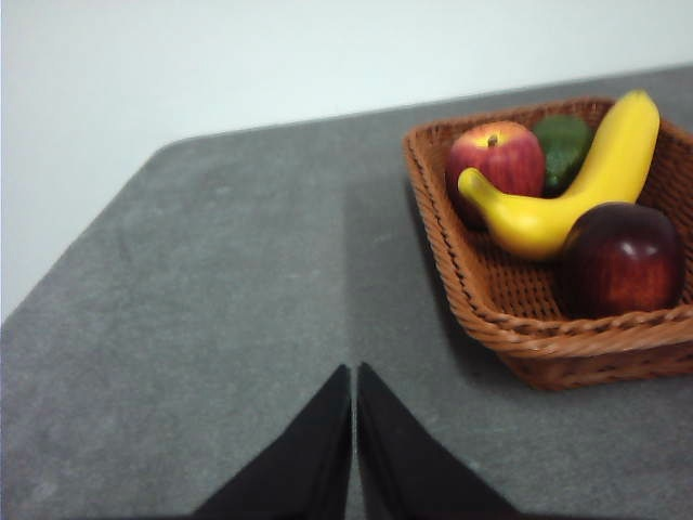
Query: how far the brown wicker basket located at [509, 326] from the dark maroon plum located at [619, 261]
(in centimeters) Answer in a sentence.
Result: The dark maroon plum located at [619, 261] lies at a distance from the brown wicker basket located at [509, 326] of about 7.5 cm.
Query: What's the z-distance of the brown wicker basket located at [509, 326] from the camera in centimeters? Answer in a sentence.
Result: From where the picture was taken, the brown wicker basket located at [509, 326] is about 20.7 cm away.
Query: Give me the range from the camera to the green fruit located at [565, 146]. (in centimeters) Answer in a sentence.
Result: Measured from the camera, the green fruit located at [565, 146] is 36.5 cm away.
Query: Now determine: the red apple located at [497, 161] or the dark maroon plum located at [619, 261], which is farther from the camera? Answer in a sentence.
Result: For the red apple located at [497, 161] versus the dark maroon plum located at [619, 261], the deeper object is the red apple.
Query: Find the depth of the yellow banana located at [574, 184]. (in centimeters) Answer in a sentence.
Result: Relative to the camera, the yellow banana located at [574, 184] sits at a depth of 32.8 cm.
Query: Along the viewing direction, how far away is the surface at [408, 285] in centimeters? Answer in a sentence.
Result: The range from the camera to the surface at [408, 285] is 34.3 cm.
